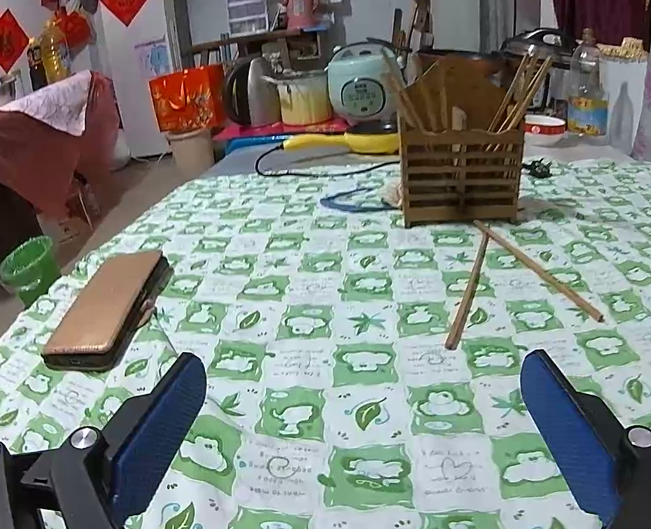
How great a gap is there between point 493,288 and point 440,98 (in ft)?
0.800

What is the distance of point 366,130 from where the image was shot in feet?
2.644

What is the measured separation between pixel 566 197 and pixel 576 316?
28.9cm

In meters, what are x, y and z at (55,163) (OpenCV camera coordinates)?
(-1.190, -0.413, 1.372)

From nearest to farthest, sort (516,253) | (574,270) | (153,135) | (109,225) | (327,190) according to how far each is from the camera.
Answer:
(574,270)
(516,253)
(327,190)
(109,225)
(153,135)

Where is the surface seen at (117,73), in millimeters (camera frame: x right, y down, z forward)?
(-1456, -1263, 2169)

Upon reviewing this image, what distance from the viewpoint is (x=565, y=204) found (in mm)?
461

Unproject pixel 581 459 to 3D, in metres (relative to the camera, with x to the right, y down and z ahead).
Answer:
(0.055, 0.045, 0.066)

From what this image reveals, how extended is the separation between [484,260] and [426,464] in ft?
0.790

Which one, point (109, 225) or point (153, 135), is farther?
point (153, 135)

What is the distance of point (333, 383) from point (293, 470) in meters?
0.074

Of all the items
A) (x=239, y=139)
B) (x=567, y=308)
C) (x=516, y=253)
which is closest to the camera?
(x=567, y=308)

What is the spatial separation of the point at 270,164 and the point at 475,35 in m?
1.967

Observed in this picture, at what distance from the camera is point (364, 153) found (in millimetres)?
806

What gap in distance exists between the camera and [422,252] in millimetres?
398

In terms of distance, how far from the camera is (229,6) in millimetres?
1844

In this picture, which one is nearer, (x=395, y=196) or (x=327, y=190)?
(x=395, y=196)

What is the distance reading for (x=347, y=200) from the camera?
0.543m

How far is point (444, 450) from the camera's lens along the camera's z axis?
19.4cm

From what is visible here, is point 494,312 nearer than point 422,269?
Yes

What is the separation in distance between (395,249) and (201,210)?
0.318m

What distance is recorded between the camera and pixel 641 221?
39.6 centimetres

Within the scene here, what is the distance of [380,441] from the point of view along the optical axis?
0.677ft
